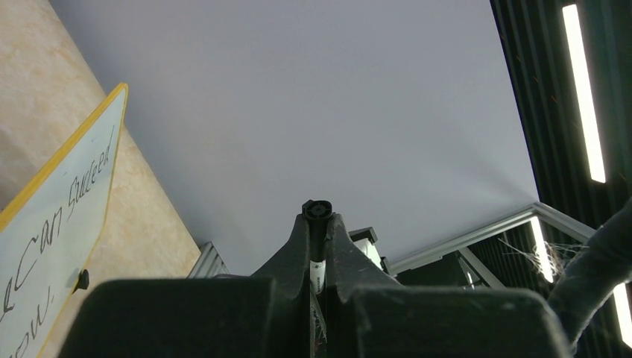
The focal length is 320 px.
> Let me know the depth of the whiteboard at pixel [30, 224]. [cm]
24.0
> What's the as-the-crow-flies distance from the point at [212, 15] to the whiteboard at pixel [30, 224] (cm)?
68.6
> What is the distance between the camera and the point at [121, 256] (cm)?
59.3
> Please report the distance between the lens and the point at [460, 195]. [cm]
92.7
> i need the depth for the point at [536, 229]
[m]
2.975
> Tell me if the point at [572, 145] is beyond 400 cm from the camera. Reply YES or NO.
NO
